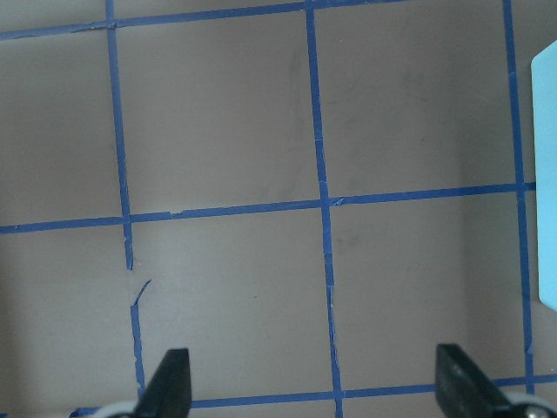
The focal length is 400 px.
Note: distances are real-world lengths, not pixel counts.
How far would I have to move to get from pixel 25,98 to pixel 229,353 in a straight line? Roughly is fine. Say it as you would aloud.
four hundred six millimetres

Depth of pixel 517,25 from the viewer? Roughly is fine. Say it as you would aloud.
four hundred eighty-three millimetres

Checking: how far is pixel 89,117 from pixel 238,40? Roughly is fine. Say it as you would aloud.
two hundred seven millimetres

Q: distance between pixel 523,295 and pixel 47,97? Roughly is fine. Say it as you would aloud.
six hundred thirty-eight millimetres

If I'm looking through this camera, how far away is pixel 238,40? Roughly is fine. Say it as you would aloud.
four hundred ninety millimetres

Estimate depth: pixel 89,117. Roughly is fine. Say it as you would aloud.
four hundred ninety-seven millimetres

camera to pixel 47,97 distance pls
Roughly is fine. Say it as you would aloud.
four hundred ninety-seven millimetres

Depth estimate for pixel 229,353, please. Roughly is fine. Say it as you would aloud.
five hundred six millimetres

